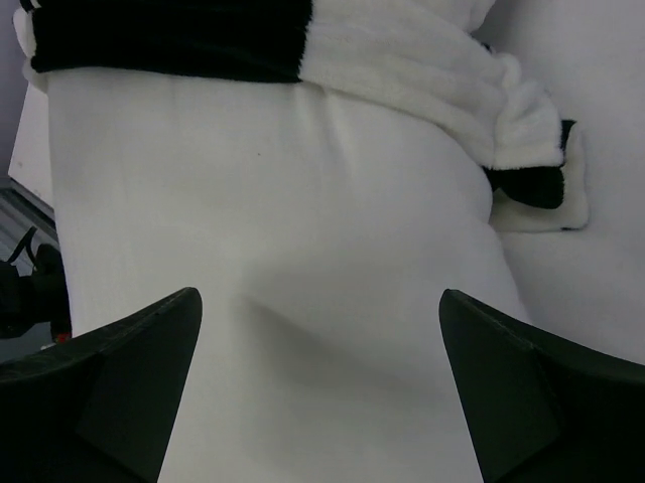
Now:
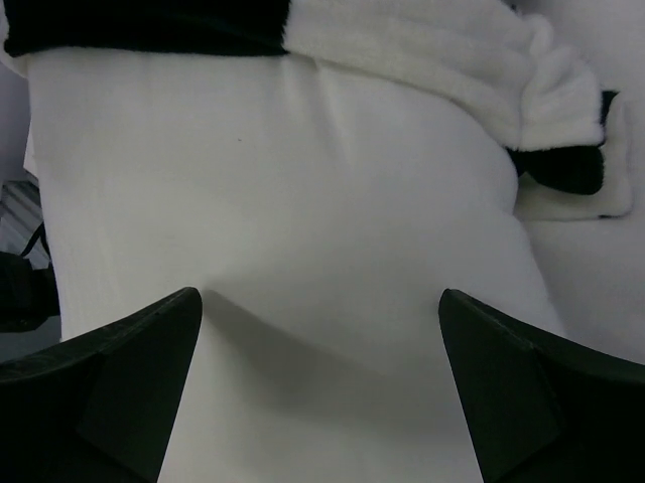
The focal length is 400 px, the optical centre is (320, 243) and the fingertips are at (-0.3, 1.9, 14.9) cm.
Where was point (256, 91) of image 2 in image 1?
[272, 112]
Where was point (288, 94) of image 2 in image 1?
[300, 116]
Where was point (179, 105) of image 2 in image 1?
[201, 122]
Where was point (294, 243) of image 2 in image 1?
[303, 245]
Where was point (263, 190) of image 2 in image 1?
[276, 199]
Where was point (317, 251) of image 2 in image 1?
[323, 252]
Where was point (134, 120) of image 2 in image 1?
[158, 134]
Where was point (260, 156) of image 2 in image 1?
[273, 169]
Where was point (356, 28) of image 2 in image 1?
[360, 63]
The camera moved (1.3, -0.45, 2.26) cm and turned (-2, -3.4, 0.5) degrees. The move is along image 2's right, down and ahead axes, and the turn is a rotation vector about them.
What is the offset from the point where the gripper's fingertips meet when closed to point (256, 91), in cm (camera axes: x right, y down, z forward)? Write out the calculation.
Same point in image 1: (272, 112)
Lens distortion: small
With the camera's turn undone = (272, 112) rotated by (2, 3.4, -0.5) degrees = (294, 97)
Shift in x = 294 − 256 = 38 px
Pixels from centre = 294 − 320 = -26 px
Depth = (focal length × move right − pixels from centre × move ahead) ÷ shift = (400 × 1.3 − (-26) × 2.26) ÷ 38 = (520 − (-58.76)) ÷ 38 = 578.76 ÷ 38 = 15.2 cm
Right of the camera = (x − centre x) × depth ÷ focal length = (256 − 320) × 15.2 ÷ 400 = -2.4 cm
Down from the camera = (y − centre y) × depth ÷ focal length = (91 − 243) × 15.2 ÷ 400 = -5.8 cm
Offset = (right, down, depth) − fingertips = (-2.4, -5.8, 15.2) − (-0.3, 1.9, 14.9) = (-2.1, -7.7, 0.3) cm
Between the fingers? no
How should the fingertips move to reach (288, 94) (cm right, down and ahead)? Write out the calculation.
Same point in image 1: (300, 116)
Lens distortion: small
With the camera's turn undone = (300, 116) rotated by (2, 3.4, -0.5) degrees = (322, 101)
Shift in x = 322 − 288 = 34 px
Pixels from centre = 322 − 320 = 2 px
Depth = (focal length × move right − pixels from centre × move ahead) ÷ shift = (400 × 1.3 − 2 × 2.26) ÷ 34 = (520 − 4.52) ÷ 34 = 515.48 ÷ 34 = 15.2 cm
Right of the camera = (x − centre x) × depth ÷ focal length = (288 − 320) × 15.2 ÷ 400 = -1.2 cm
Down from the camera = (y − centre y) × depth ÷ focal length = (94 − 243) × 15.2 ÷ 400 = -5.7 cm
Offset = (right, down, depth) − fingertips = (-1.2, -5.7, 15.2) − (-0.3, 1.9, 14.9) = (-0.9, -7.6, 0.3) cm
Between the fingers? no
